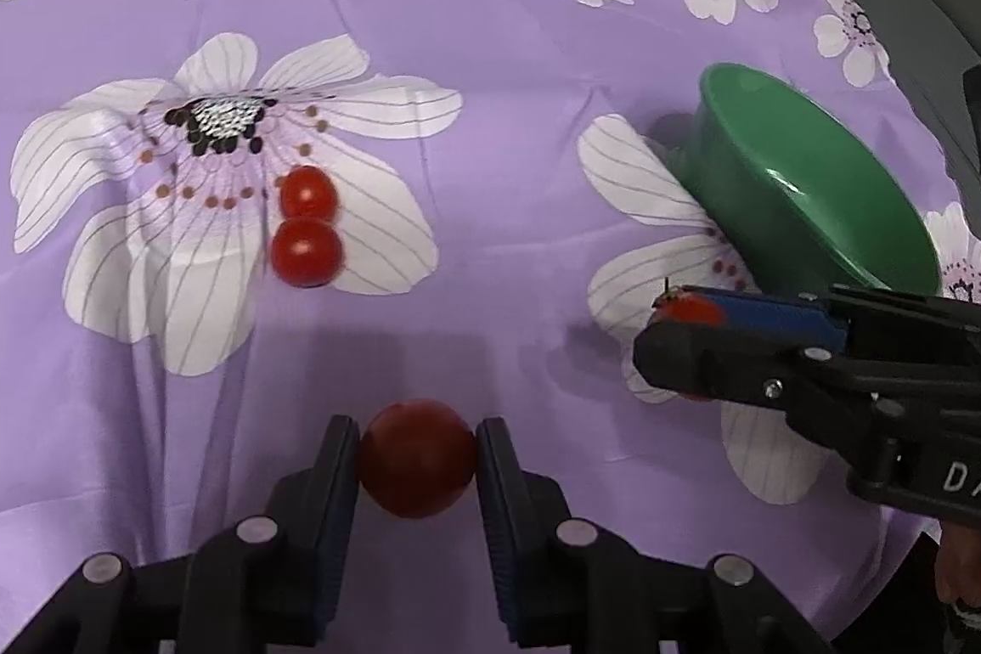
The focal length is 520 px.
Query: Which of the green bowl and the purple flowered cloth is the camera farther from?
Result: green bowl
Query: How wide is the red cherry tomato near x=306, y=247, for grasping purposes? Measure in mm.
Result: 28
